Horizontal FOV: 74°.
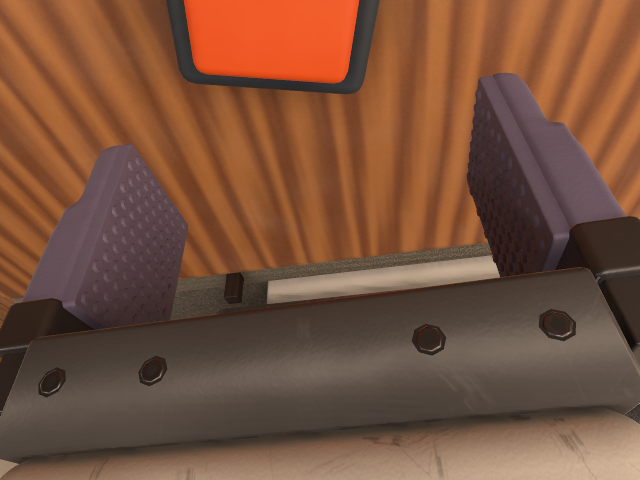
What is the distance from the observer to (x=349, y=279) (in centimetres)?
180.3

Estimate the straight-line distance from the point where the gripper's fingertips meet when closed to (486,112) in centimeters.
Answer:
5.1

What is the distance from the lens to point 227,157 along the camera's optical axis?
30.1 cm

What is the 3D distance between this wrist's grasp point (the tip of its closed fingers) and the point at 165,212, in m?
0.05

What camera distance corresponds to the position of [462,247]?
1695mm

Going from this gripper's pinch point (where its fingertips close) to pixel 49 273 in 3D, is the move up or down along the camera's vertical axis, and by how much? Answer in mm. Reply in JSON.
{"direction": "down", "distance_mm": 31}

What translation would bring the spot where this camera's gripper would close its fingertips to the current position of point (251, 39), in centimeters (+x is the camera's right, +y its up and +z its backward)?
(-2.5, 5.8, -4.4)

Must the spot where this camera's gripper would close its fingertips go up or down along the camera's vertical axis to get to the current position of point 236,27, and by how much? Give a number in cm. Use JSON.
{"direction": "up", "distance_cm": 6.1}

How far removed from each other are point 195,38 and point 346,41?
0.201ft

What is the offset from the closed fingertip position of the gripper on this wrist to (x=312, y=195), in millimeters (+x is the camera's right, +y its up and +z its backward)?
(-3, 11, -204)

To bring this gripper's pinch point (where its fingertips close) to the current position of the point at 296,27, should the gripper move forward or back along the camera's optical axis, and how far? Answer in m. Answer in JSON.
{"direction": "forward", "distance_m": 0.040}

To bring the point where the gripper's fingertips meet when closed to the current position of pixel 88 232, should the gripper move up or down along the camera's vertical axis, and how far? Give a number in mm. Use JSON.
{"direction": "down", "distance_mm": 22}

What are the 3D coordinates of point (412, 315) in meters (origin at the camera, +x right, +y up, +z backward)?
(0.014, -0.011, -0.065)

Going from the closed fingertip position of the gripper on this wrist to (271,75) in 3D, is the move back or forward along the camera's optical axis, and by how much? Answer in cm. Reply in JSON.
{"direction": "forward", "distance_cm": 5.7}

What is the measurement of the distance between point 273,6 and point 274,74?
0.094 ft

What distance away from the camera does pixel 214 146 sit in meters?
0.29

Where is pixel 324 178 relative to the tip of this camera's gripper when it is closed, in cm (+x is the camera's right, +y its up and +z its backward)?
(0.6, 2.3, -19.0)

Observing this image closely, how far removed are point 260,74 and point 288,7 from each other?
0.104 ft

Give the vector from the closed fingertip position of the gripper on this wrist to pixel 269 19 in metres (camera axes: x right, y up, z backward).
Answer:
(-0.017, 0.063, -0.037)

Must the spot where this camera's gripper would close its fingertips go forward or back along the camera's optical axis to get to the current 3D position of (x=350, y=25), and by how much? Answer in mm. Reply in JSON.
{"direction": "forward", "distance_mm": 41}
